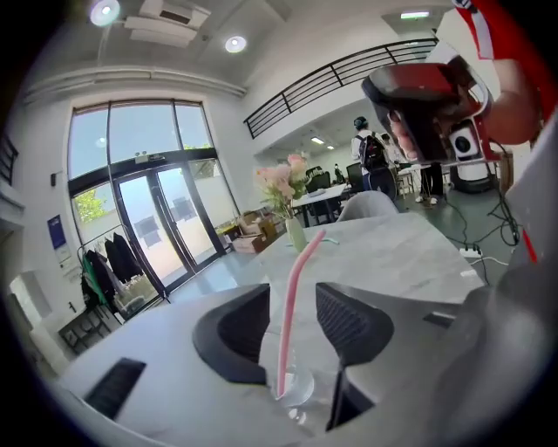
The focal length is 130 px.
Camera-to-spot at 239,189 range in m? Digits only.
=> 3.40
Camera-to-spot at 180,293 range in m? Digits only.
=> 1.85
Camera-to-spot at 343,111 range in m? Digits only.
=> 2.70
